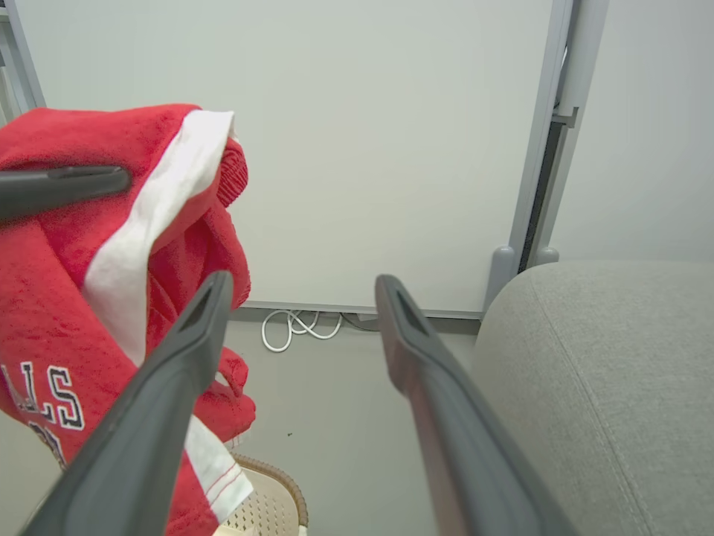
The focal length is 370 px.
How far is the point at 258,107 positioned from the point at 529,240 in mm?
595

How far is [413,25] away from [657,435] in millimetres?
613

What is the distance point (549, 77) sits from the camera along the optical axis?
623 millimetres

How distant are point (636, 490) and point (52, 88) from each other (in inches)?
40.96

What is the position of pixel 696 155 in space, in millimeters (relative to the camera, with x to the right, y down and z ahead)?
(574, -190, 660)

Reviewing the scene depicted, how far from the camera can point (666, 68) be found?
0.598 m

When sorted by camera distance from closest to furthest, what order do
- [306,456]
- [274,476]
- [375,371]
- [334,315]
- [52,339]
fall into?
[52,339] → [274,476] → [306,456] → [375,371] → [334,315]

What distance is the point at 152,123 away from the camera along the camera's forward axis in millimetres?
139

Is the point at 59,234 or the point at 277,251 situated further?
the point at 277,251

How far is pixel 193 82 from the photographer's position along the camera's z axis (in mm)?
643

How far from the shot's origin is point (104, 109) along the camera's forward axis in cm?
67.1

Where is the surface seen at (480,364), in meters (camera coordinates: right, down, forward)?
(0.168, 0.133, 0.526)

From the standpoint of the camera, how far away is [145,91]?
65.3 cm

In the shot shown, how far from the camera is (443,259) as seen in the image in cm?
79.8

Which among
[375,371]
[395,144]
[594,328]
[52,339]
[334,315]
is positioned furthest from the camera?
[334,315]

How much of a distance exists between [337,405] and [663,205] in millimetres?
704

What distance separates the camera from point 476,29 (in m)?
0.592

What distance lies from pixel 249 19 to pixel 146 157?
0.600m

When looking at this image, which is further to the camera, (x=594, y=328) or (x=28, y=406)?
(x=594, y=328)

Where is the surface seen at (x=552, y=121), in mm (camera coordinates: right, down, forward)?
(333, -252, 660)

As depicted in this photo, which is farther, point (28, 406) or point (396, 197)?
point (396, 197)

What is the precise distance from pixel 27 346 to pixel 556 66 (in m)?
0.754

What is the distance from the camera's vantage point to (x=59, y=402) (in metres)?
0.113
